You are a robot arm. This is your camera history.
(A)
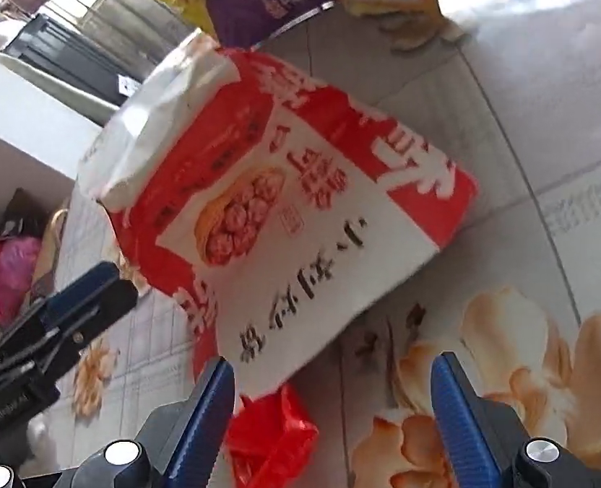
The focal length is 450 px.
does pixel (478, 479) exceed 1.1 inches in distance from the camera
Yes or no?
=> yes
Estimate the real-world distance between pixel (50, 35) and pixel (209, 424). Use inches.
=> approximately 74.4 inches
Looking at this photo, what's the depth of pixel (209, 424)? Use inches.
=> approximately 3.7 inches
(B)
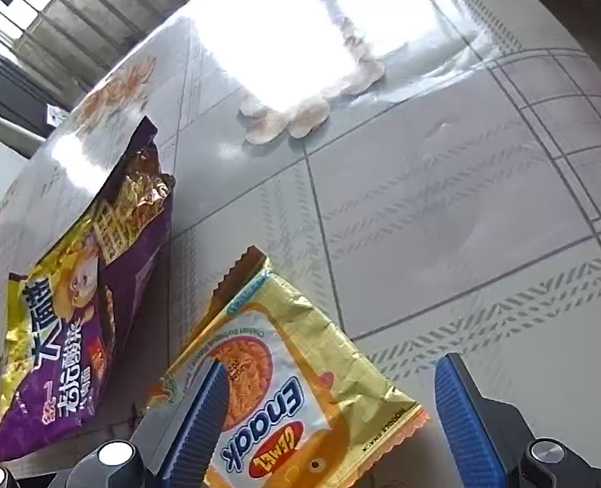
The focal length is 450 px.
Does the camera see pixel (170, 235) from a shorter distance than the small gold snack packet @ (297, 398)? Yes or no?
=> no
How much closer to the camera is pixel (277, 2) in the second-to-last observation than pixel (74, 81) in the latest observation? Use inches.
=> 59.6 inches
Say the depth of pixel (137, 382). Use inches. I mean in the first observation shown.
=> approximately 11.2 inches
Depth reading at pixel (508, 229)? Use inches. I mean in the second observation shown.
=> approximately 6.1 inches
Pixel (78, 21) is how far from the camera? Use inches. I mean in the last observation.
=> approximately 74.7 inches
